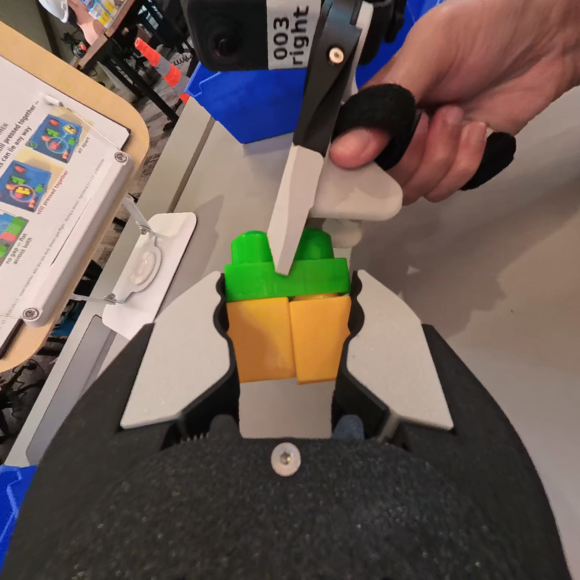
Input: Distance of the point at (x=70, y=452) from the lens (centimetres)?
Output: Maybe 5.3 cm.
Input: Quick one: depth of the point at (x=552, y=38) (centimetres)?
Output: Estimated at 11.4 cm.
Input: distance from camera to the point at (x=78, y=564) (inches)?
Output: 1.5 in or so.
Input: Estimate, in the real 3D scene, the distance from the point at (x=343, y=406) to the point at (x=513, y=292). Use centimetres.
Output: About 16.6 cm, straight-line.
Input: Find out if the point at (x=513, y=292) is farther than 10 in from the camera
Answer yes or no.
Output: No
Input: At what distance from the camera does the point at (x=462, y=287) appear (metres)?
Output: The depth is 0.181 m.
